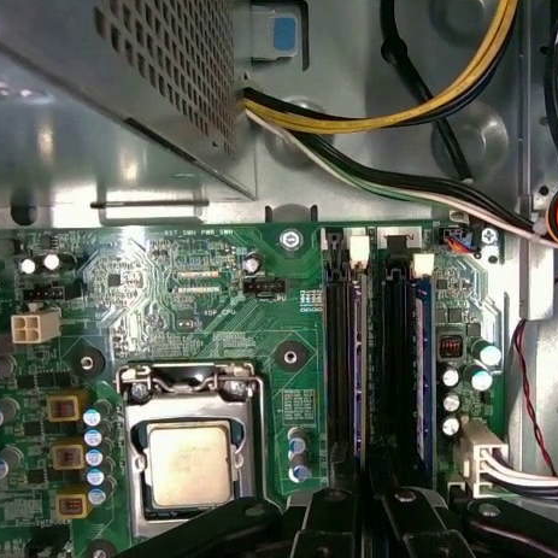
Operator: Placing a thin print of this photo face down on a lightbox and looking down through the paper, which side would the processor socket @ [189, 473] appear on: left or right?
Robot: Right
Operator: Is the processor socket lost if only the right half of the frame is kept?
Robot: Yes
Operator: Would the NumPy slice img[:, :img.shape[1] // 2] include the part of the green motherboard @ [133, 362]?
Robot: Yes
